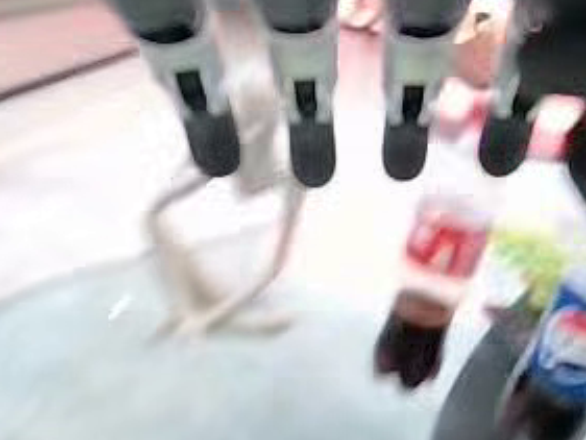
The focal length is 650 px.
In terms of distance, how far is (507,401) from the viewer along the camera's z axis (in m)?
0.47

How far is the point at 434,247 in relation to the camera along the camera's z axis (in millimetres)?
464

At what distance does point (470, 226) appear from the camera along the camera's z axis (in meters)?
0.44

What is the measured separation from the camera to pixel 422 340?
0.50 metres

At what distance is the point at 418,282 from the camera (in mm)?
483

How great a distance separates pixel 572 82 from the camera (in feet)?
0.17

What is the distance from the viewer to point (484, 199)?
43.1 centimetres

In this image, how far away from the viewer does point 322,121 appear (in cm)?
17.2

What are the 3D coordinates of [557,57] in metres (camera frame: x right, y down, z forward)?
(0.021, -0.013, 0.053)

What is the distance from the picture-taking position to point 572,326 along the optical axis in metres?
0.43
